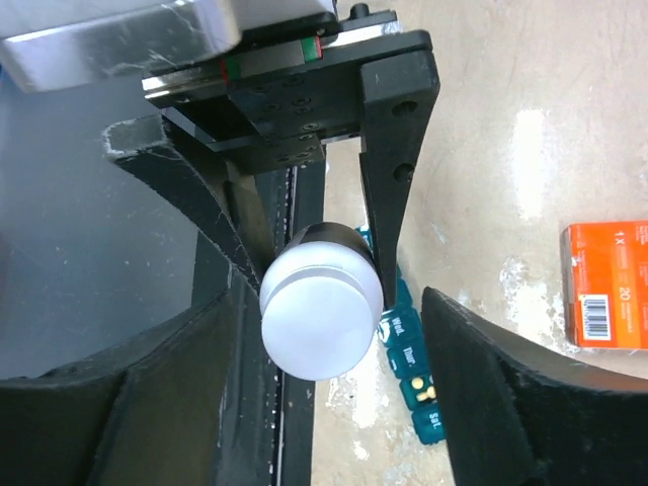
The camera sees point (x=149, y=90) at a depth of 12.0 centimetres.
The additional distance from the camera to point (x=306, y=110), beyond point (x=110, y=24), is 7.5 centimetres.
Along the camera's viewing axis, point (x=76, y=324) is 49.9 centimetres out.
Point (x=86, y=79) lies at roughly 6.8 centimetres from the camera.
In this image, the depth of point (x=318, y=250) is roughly 15.4 centimetres.
